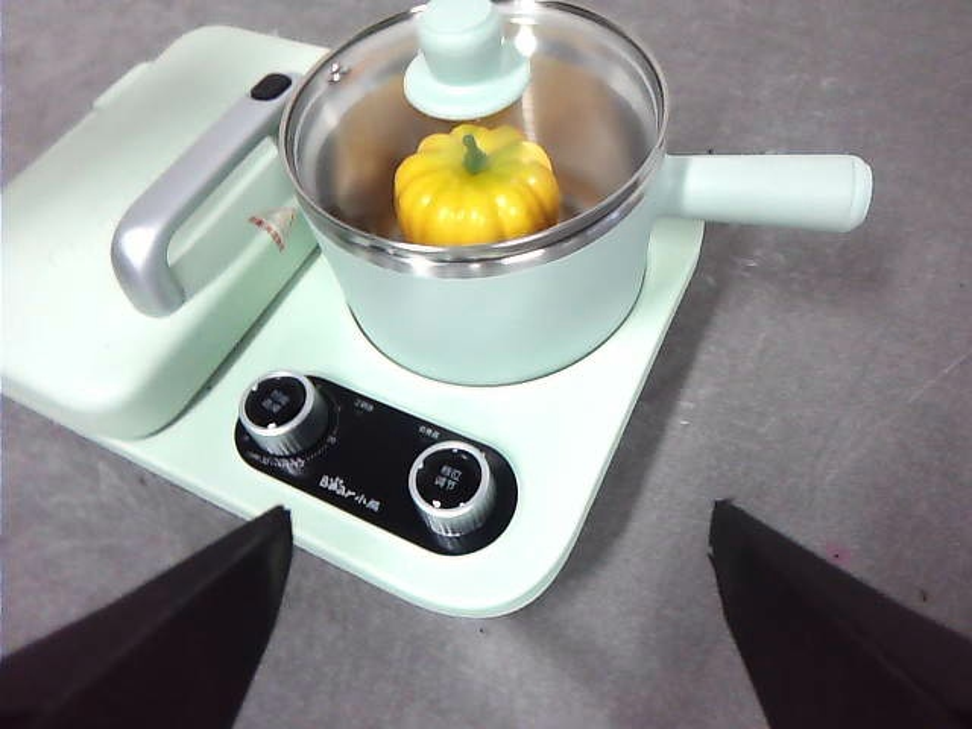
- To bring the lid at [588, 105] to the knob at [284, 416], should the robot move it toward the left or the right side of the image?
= left
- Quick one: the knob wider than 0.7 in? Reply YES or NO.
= YES
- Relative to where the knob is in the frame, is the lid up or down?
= up
